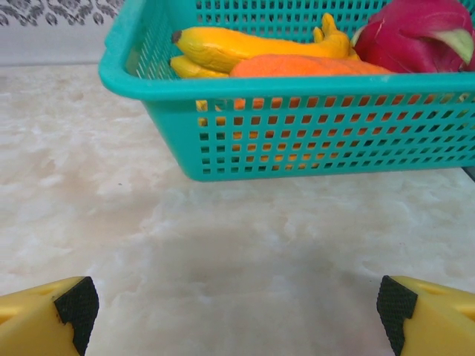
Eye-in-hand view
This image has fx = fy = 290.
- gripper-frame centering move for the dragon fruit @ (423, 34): Right 16.3 centimeters, up 7.8 centimeters.
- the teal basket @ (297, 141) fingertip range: 13.0 centimeters.
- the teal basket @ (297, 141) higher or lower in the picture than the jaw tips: Higher.
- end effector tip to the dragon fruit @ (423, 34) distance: 28.1 centimeters.
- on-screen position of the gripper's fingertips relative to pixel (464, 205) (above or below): Below.
